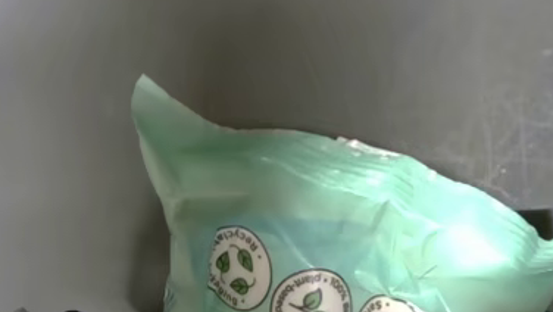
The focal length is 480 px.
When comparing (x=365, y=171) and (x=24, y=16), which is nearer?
(x=365, y=171)

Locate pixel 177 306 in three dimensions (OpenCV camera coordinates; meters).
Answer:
(-0.019, 0.029, 0.091)

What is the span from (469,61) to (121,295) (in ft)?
0.312

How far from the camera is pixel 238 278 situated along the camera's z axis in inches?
3.47

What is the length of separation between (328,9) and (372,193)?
0.137 feet

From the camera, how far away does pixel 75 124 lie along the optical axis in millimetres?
116

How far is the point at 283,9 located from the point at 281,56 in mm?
10

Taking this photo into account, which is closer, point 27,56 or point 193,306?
point 193,306

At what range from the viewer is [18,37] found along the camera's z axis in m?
0.118

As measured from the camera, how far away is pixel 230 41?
0.108m

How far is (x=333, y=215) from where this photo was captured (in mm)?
87

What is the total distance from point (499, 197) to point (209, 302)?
0.203 ft

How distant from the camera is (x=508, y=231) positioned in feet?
0.276

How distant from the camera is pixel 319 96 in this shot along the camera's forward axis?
4.09 inches

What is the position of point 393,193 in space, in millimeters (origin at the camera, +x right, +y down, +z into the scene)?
(22, 7, 88)

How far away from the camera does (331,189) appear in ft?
0.289

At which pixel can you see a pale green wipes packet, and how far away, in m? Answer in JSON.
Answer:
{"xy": [341, 289], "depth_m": 0.085}
